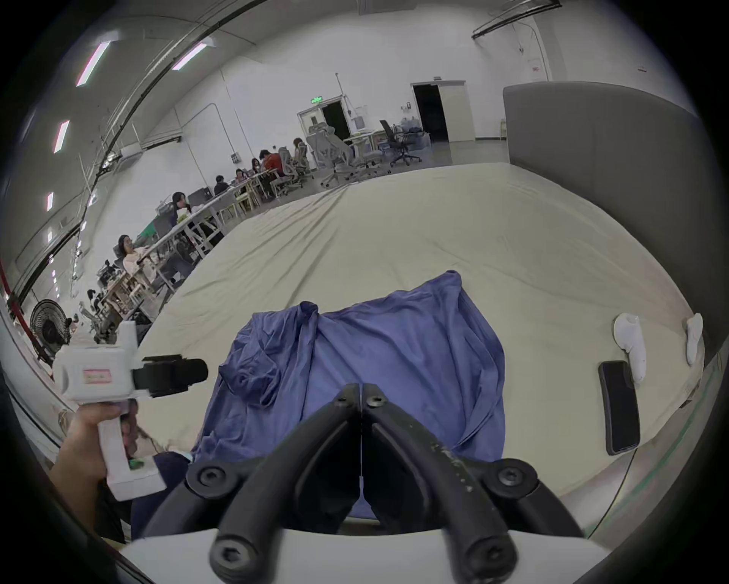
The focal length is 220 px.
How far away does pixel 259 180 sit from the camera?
4.269 m

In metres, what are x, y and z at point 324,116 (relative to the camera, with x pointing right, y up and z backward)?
(-1.230, 5.319, -5.058)

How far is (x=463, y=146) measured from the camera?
449.6cm

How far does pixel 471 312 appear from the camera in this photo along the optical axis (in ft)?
1.111

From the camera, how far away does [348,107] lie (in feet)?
15.922

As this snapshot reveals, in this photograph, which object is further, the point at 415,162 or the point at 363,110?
the point at 363,110

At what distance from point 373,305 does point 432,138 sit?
24.150 feet

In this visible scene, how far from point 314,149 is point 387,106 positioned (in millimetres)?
3604

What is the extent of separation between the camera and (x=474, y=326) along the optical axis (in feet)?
1.047

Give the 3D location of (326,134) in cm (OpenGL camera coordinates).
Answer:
(-63.7, 262.4, -294.0)

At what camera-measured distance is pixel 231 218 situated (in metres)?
4.864

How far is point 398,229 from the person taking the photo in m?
0.633

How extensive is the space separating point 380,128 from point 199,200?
5.614 m

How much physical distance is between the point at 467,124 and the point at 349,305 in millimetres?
7561

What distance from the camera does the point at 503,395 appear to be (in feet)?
0.767

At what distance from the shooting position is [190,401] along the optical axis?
0.347 m

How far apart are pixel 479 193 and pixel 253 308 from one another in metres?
0.879

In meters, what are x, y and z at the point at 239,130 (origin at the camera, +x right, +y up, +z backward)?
(-4.200, 5.443, -5.095)

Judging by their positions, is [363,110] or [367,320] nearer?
[367,320]

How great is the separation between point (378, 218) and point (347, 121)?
659.6cm

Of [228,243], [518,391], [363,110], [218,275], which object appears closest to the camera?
[518,391]

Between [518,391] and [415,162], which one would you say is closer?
[518,391]

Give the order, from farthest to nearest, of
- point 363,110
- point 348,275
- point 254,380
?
point 363,110 > point 348,275 > point 254,380
